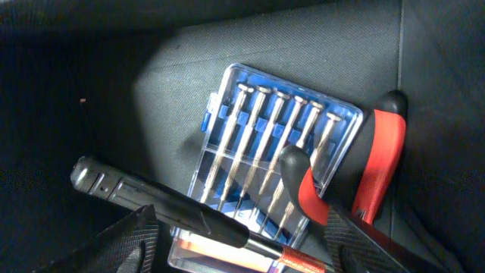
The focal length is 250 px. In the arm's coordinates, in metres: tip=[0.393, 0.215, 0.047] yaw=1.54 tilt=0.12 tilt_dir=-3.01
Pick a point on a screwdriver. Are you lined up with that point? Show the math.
Screwdriver: at (246, 89)
Going straight down, the gripper lands at: (242, 164)
Gap right in the image ≈ 0.002 m
Gap up in the image ≈ 0.044 m
Image right, in the arm's axes = (cos(yaw), sin(yaw)) = (cos(1.54), sin(1.54)) = (0.031, 1.000)
Image up, in the arm's axes = (-sin(yaw), cos(yaw)) = (-1.000, 0.031)
Move = gap right · image right + gap up · image up = 0.002 · (0.031, 1.000) + 0.044 · (-1.000, 0.031) = (-0.044, 0.003) m
Target = tip + move = (0.393, 0.215) + (-0.044, 0.003) = (0.349, 0.218) m
Length of the move = √((-0.044)² + 0.003²) = 0.044 m
Lined up (within 0.02 m)? 0.044 ≥ 0.02, so no
